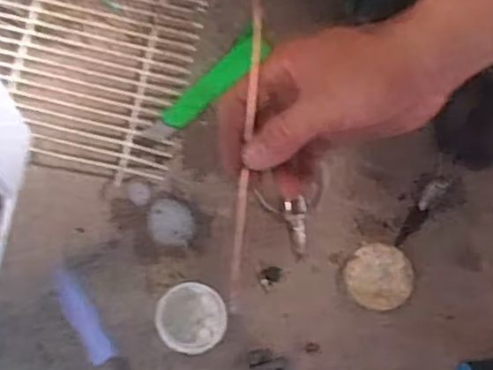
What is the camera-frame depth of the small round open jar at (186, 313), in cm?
56.4
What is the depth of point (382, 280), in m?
0.592
